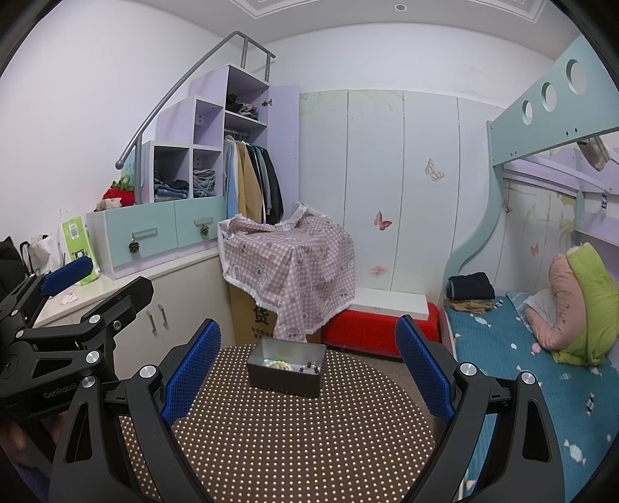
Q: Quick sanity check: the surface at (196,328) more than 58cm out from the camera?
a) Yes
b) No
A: a) Yes
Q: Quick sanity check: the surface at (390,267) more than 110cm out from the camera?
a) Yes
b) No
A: a) Yes
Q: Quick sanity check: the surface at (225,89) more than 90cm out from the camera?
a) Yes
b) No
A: a) Yes
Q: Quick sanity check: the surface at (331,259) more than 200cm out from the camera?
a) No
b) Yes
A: a) No
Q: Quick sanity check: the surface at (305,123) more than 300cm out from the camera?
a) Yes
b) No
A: b) No
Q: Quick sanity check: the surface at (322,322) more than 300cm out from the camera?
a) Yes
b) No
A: b) No
